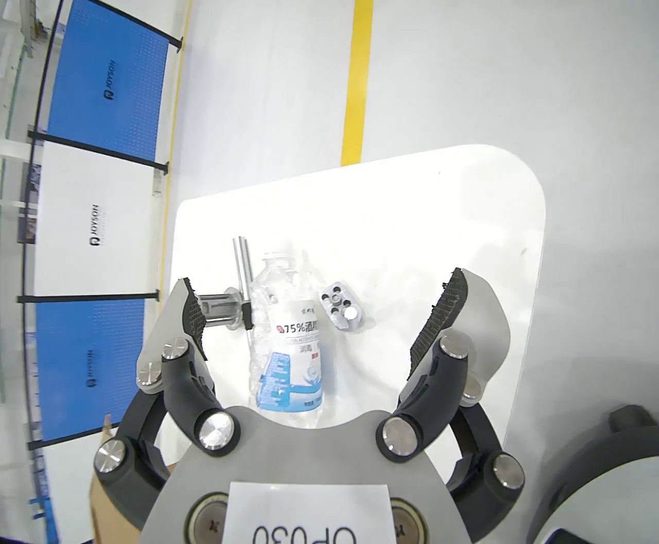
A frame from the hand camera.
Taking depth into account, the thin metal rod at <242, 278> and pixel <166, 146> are 120 inches apart.
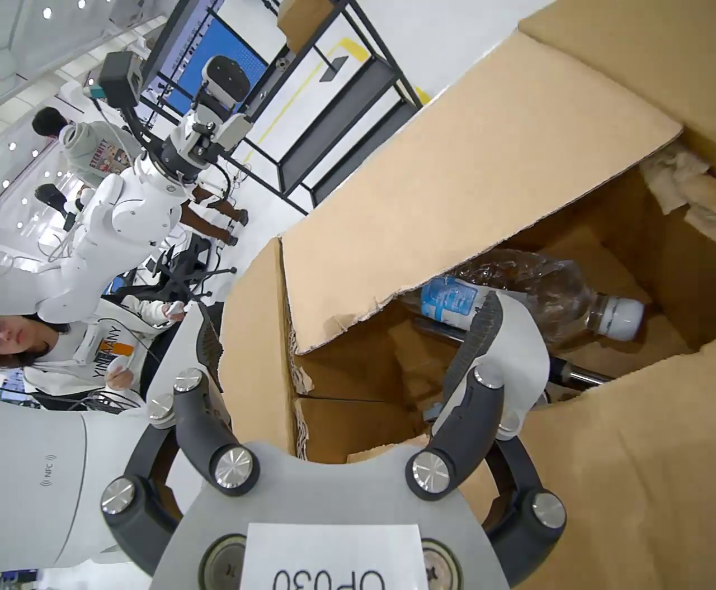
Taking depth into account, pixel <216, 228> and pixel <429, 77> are 82 inches apart.
